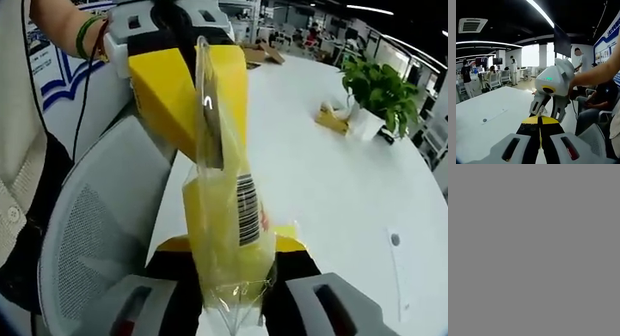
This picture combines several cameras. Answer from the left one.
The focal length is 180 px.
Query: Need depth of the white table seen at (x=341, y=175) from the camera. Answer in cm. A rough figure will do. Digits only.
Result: 44
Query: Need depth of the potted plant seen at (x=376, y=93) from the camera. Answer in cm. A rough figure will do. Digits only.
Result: 37
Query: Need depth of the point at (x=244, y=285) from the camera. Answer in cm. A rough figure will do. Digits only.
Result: 7
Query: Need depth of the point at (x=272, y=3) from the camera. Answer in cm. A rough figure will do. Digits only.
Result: 357
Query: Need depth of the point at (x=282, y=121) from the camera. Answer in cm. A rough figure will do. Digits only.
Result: 60
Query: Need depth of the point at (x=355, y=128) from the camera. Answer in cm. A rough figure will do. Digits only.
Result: 55
